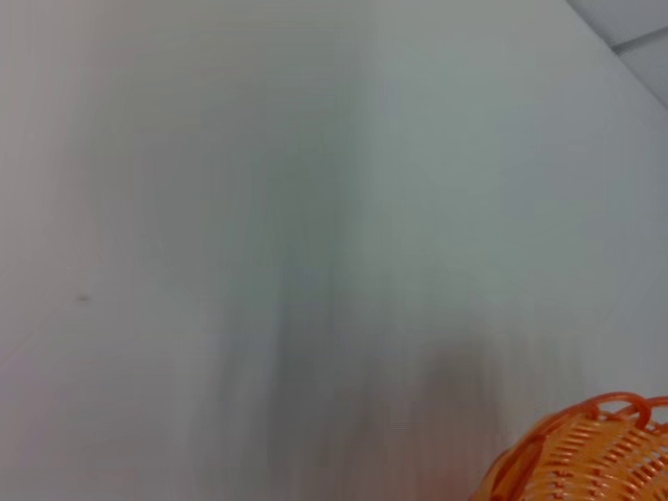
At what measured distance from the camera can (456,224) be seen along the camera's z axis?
269mm

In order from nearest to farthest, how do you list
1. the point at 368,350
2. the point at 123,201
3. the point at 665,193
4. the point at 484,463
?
1. the point at 123,201
2. the point at 368,350
3. the point at 484,463
4. the point at 665,193

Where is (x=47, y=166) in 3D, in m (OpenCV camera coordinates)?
(-0.066, -0.021, 0.152)

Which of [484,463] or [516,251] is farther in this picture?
[516,251]

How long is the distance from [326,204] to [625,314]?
0.810 feet

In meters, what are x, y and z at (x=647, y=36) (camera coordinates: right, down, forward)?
(0.207, -0.141, 0.415)

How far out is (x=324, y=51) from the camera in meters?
0.23

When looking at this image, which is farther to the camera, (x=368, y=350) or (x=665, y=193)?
(x=665, y=193)

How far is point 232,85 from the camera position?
0.20 meters

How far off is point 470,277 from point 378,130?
0.247 feet

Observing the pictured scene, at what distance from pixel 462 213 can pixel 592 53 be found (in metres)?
0.21

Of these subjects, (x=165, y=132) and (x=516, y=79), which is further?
(x=516, y=79)

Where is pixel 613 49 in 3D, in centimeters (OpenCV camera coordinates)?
(19.3, -13.8, 43.3)

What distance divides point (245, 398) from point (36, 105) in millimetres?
93

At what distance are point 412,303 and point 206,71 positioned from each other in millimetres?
112

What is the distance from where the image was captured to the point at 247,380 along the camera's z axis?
182mm

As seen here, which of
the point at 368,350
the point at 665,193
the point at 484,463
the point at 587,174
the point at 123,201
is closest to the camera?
the point at 123,201

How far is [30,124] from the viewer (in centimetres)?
15.1

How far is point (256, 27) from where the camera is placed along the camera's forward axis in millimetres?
208

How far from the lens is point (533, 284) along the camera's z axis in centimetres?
30.8

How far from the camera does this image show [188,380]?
16.9cm

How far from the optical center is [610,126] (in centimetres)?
41.2

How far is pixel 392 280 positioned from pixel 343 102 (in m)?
0.07
